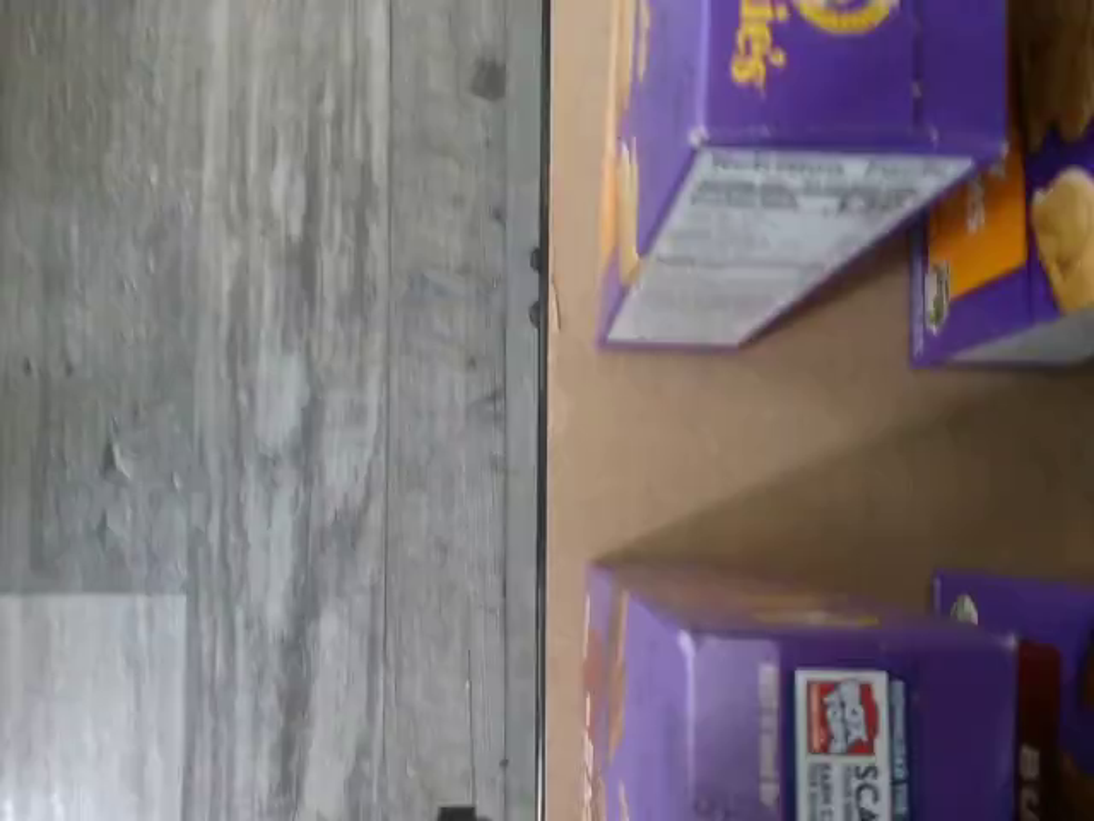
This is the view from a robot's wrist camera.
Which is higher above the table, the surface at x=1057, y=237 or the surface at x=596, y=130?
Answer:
The surface at x=1057, y=237.
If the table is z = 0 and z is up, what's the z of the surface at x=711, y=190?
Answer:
About 17.7 centimeters.
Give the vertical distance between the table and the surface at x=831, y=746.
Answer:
About 20.3 centimeters.
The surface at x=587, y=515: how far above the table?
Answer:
About 0.0 centimeters.
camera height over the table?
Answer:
About 34.4 centimeters.
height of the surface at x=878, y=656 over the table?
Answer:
About 20.2 centimeters.
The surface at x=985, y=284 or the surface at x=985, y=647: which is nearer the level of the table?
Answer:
The surface at x=985, y=284.
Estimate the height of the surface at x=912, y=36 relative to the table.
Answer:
About 20.0 centimeters.
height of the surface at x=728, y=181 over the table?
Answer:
About 18.2 centimeters.
